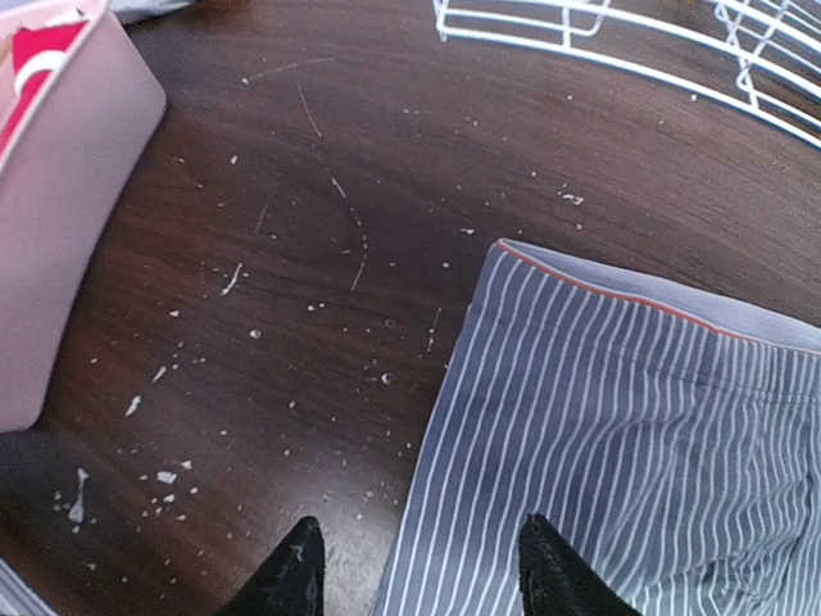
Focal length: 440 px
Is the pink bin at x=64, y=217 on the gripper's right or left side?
left

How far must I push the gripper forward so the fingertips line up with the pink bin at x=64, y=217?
0.101 m

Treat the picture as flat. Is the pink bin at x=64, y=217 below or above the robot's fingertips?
above

